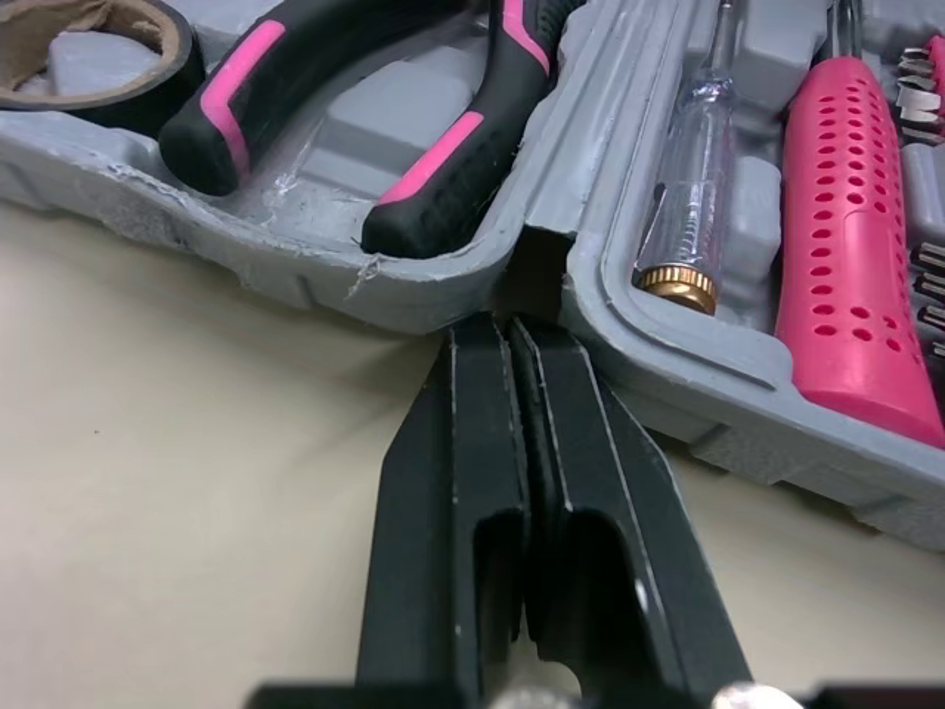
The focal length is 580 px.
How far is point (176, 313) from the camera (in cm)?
10.3
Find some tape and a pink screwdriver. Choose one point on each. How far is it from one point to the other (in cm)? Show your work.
Tape: at (139, 107), depth ≈ 9.9 cm
Pink screwdriver: at (845, 316), depth ≈ 9.0 cm
Gap in the image plane ≈ 12.1 cm
Depth gap = 9.9 − 9.0 = 0.9 cm
Total distance = √(gap in the image plane² + depth gap²) = √(12.1² + 0.9²) = 12.1 cm
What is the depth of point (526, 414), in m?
0.067
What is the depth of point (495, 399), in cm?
6.5
